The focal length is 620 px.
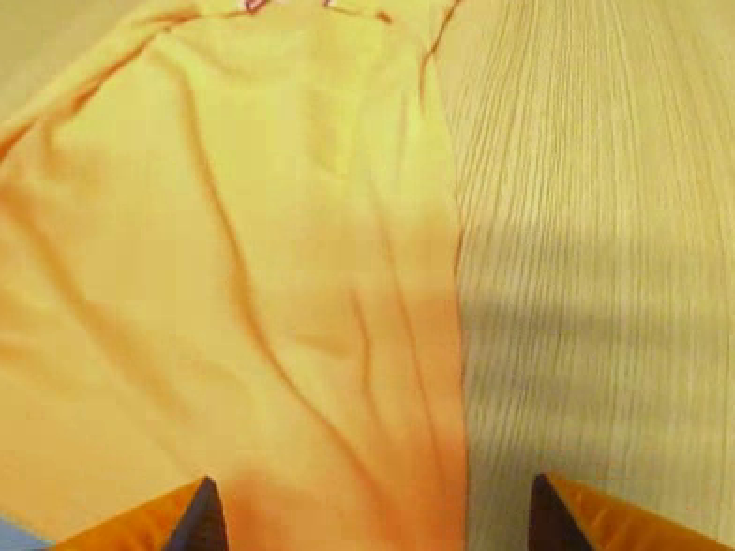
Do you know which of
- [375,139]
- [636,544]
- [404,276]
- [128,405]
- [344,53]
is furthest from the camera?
[344,53]

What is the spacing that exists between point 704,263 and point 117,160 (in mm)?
253

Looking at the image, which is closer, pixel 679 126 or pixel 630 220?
pixel 630 220

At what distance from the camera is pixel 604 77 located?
0.286m

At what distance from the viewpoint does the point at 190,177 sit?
0.243 meters

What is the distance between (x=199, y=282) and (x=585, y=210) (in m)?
0.152

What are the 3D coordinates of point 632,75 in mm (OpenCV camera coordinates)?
(143, -120, 286)

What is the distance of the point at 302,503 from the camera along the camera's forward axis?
16.6cm

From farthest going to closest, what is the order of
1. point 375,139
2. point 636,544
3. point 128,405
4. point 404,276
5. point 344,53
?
point 344,53
point 375,139
point 404,276
point 128,405
point 636,544

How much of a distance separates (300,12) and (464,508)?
31.2 centimetres

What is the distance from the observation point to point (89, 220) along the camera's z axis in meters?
0.231

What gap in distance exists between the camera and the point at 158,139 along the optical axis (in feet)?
0.842

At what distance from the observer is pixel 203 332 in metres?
0.200

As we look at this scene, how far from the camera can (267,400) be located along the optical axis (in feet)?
0.608

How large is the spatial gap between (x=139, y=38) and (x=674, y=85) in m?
0.301

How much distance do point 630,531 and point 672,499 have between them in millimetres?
59

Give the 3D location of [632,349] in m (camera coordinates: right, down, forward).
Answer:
(0.090, 0.029, 0.190)

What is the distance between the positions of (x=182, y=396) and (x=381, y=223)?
101 mm

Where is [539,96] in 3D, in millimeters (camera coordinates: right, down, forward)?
(85, -99, 277)

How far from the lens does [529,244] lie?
22.1 centimetres

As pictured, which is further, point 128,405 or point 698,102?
point 698,102

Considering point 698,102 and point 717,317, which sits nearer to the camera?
point 717,317

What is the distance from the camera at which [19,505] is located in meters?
0.163
